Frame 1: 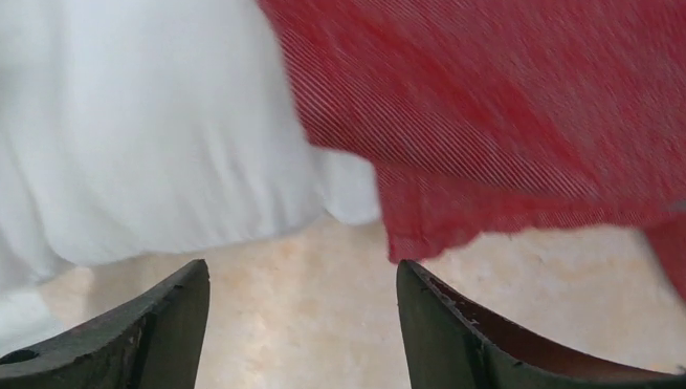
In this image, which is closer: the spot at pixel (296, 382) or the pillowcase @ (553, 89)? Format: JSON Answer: {"result": "pillowcase @ (553, 89)"}
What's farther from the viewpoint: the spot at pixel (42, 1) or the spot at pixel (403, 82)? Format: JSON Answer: {"result": "spot at pixel (42, 1)"}
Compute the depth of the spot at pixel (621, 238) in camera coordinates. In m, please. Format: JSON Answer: {"result_m": 0.378}
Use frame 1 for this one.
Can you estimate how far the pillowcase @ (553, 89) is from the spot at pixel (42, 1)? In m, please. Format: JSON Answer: {"result_m": 0.234}
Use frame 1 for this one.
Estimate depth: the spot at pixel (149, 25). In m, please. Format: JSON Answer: {"result_m": 0.207}
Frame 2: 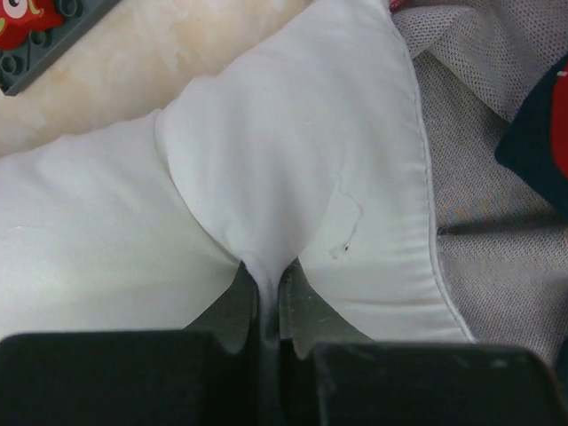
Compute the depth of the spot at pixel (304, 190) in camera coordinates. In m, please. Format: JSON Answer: {"result_m": 0.156}
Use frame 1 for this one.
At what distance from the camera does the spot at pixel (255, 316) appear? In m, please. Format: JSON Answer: {"result_m": 0.365}
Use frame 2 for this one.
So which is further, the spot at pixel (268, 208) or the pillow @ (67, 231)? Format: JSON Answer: {"result": "pillow @ (67, 231)"}
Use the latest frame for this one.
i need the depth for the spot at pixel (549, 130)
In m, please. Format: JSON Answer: {"result_m": 0.179}
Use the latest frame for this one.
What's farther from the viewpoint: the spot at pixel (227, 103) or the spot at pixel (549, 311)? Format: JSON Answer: {"result": "spot at pixel (549, 311)"}
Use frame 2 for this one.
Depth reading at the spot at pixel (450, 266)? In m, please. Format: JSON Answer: {"result_m": 0.240}
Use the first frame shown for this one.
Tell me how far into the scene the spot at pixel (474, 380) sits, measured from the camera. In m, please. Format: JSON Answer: {"result_m": 0.081}
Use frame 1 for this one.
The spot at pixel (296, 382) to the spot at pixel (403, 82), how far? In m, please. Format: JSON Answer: {"result_m": 0.274}
